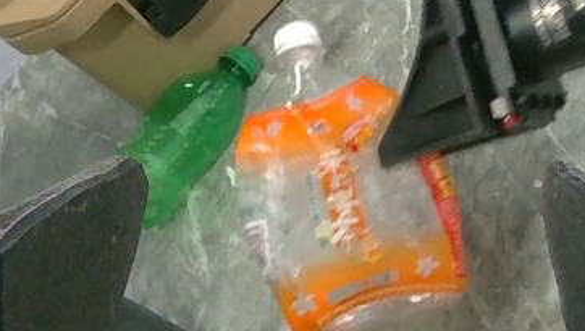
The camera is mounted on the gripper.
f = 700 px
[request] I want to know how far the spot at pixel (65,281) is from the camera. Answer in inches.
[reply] I'd estimate 4.6 in.
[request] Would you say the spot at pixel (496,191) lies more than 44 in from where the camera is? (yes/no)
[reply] no
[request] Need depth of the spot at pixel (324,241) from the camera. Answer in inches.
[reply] Around 15.2 in.
